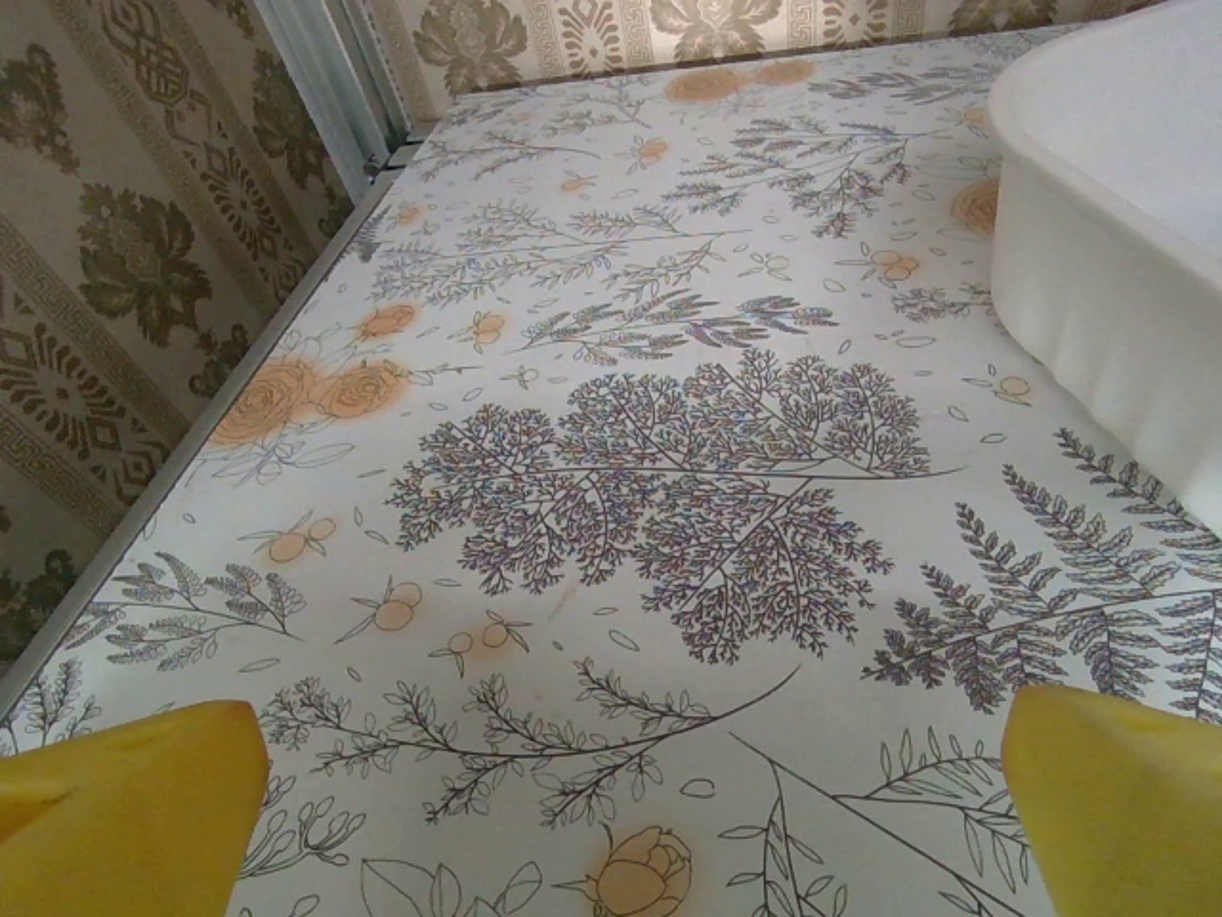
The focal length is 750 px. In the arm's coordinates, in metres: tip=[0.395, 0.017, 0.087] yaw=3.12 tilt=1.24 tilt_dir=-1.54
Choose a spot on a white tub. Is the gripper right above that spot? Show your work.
White tub: at (1104, 119)
Going straight down, the gripper lands at: (693, 888)
Offset right in the image ≈ 0.143 m
Offset up in the image ≈ 0.184 m
Image right, in the arm's axes = (cos(yaw), sin(yaw)) = (cos(3.12), sin(3.12)) = (-1.000, 0.022)
Image up, in the arm's axes = (-sin(yaw), cos(yaw)) = (-0.022, -1.000)
Move = offset right · image right + offset up · image up = 0.143 · (-1.000, 0.022) + 0.184 · (-0.022, -1.000) = (-0.147, -0.181) m
Goal = tip + move = (0.395, 0.017) + (-0.147, -0.181) = (0.248, -0.164) m
Distance to move = √((-0.147)² + (-0.181)²) = 0.233 m
Lined up (within 0.02 m)? 0.233 ≥ 0.02, so no
